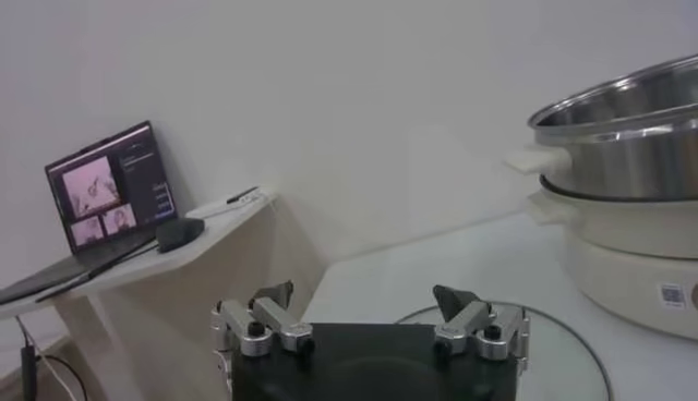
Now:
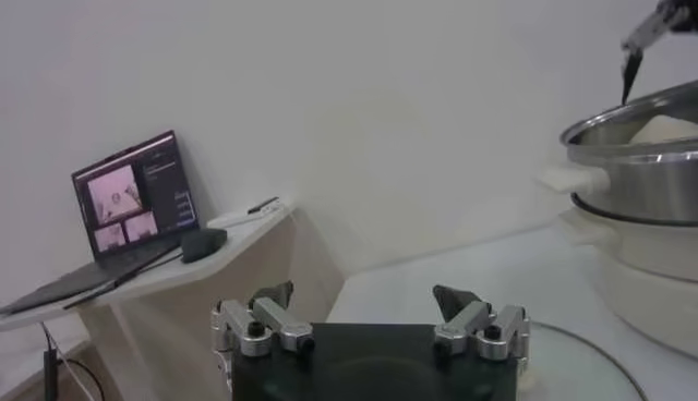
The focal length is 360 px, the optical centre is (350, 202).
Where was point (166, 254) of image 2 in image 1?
[144, 245]
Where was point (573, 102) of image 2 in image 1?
[546, 89]
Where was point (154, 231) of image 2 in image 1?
[132, 223]
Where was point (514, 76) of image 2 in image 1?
[489, 63]
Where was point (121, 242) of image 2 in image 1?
[99, 235]
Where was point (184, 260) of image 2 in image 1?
[161, 250]
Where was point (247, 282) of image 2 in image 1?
[228, 273]
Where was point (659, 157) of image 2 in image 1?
[618, 135]
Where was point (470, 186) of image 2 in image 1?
[448, 173]
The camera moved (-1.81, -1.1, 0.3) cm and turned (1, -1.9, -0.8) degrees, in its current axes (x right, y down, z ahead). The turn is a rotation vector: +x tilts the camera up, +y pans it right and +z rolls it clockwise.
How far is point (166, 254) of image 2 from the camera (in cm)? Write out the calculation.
In image 1: (144, 245)
Lens distortion: small
Without the rotation = (144, 245) rotated by (-1, 1.9, 0.8) degrees = (159, 248)
Disparity in x = 159 - 166 = -7 px, too small to triangulate
Depth by eye ≈ 72.7 cm
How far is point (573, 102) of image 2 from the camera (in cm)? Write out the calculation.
In image 1: (546, 89)
Lens distortion: small
Without the rotation = (546, 89) rotated by (-1, 1.9, 0.8) degrees = (562, 97)
Disparity in x = 562 - 573 = -11 px
Pixels from centre = 562 - 350 = 212 px
Depth = (focal length × move right - pixels from centre × move ahead) / disparity = (360 × (-1.81) - 212 × 0.3) / (-11) = (-651.6 - 63.6) / (-11) = -715.2 / (-11) = 65.0 cm
